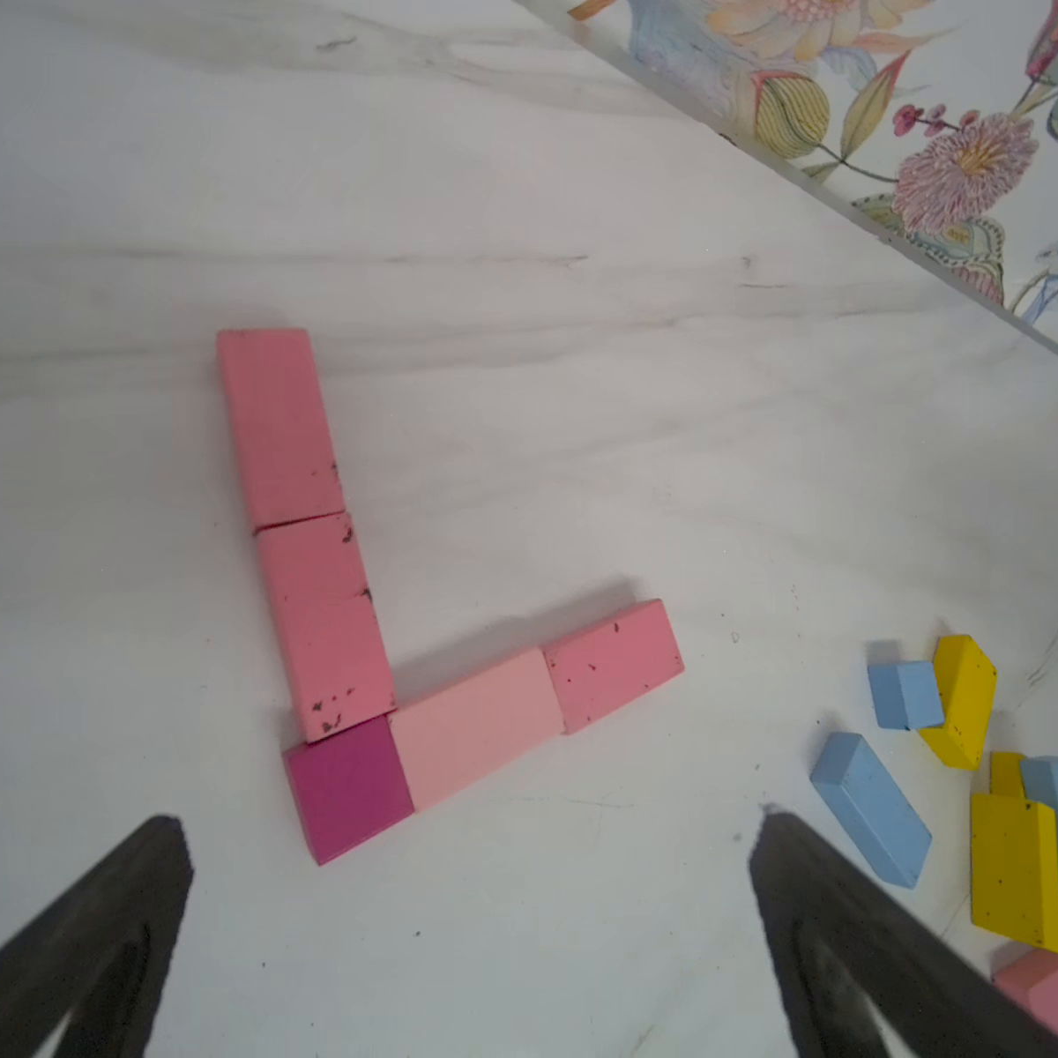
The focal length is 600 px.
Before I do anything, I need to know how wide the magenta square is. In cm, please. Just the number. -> 3
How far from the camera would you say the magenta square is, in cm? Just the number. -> 17
